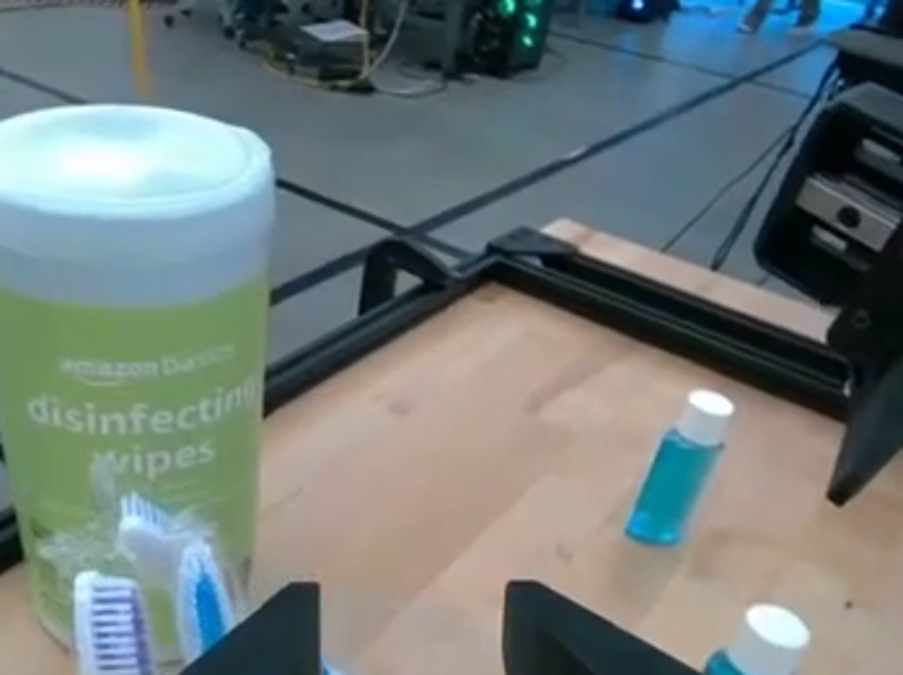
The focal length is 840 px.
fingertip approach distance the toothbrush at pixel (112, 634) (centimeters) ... 7.7
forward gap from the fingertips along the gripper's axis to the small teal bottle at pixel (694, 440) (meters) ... 0.311
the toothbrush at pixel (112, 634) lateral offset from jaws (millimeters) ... left 62
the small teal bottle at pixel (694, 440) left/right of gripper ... right
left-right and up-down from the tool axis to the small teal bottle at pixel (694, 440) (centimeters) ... right 17.6; down 8.0
